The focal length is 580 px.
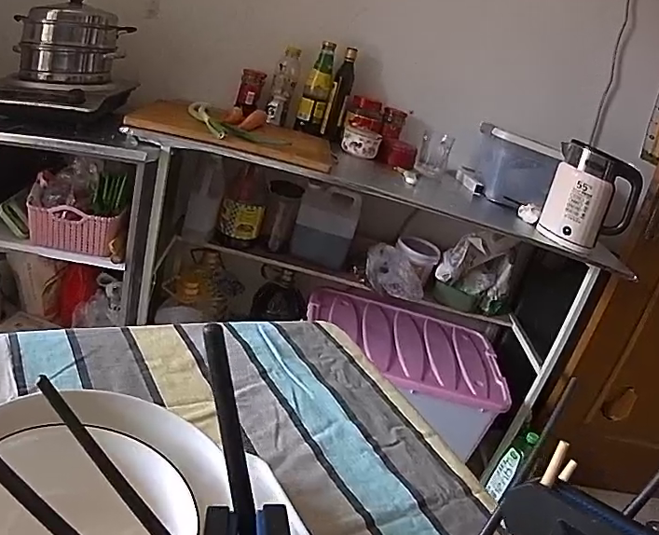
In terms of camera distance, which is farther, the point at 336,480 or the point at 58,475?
the point at 336,480

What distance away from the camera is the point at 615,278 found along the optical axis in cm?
136.3

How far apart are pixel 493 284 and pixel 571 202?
1.429ft

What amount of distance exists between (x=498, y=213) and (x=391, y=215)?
0.393 metres

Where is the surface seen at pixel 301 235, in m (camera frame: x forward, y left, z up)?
(1.537, 0.073, 0.086)

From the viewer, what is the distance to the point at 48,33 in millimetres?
1135

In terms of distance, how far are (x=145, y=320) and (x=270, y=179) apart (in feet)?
1.669

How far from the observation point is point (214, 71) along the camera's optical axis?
150.3cm

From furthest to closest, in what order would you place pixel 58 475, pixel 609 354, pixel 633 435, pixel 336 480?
pixel 633 435 > pixel 609 354 > pixel 336 480 > pixel 58 475

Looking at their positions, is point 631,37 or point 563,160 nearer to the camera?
point 563,160

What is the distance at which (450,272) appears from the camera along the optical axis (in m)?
1.554

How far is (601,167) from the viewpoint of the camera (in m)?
1.185

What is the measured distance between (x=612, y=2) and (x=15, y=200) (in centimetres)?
172.6

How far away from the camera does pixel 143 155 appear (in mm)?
1099

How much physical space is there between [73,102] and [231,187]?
0.505m

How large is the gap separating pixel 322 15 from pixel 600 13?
2.682 ft

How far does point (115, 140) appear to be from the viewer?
1.142 metres

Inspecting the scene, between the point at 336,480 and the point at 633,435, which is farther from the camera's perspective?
the point at 633,435

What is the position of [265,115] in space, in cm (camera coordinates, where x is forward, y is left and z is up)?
(137.0, 14.8, 37.7)

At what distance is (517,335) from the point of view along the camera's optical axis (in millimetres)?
1560

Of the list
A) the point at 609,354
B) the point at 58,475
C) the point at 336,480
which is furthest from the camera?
the point at 609,354

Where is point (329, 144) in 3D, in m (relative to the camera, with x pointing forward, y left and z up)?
(1.384, -0.005, 0.301)

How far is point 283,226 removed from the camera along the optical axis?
5.069ft
